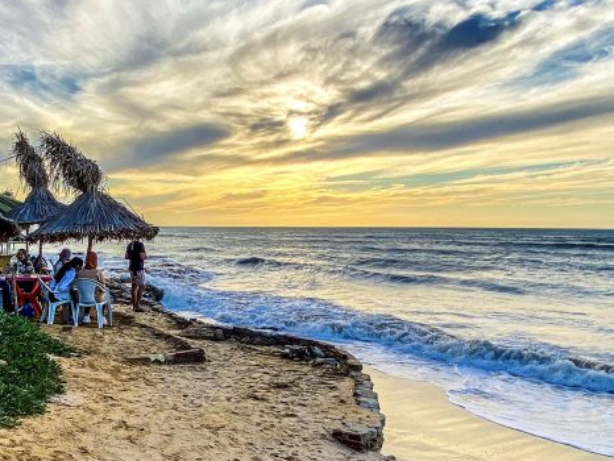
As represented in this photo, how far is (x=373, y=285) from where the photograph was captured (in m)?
25.4

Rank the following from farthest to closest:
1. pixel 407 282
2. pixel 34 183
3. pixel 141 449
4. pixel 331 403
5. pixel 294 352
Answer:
pixel 407 282
pixel 34 183
pixel 294 352
pixel 331 403
pixel 141 449

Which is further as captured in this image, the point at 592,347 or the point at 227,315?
the point at 227,315

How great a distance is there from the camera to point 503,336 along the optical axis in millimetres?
13496

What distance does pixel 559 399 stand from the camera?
9253mm

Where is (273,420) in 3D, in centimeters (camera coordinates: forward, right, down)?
(587, -37, 210)

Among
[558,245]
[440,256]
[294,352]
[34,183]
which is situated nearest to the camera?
[294,352]

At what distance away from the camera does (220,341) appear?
10.3 m

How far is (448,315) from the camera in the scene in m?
16.9

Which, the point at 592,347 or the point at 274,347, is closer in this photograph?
the point at 274,347

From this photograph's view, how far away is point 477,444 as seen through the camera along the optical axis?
6778 millimetres

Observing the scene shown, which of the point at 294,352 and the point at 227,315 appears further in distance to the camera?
the point at 227,315

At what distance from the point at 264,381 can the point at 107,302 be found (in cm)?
446

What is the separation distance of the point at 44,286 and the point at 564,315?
14.6 m

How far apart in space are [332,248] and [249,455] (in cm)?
4858

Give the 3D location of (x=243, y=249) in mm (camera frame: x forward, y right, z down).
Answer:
(53704, -6509, 2087)

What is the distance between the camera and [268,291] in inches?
869

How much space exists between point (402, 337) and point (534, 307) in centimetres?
802

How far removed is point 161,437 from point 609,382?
808 centimetres

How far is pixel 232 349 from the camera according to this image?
9.63 m

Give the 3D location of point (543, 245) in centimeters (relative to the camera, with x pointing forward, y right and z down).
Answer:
(5320, 1870, 207)

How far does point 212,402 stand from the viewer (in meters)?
6.30

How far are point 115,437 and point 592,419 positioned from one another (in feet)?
21.6
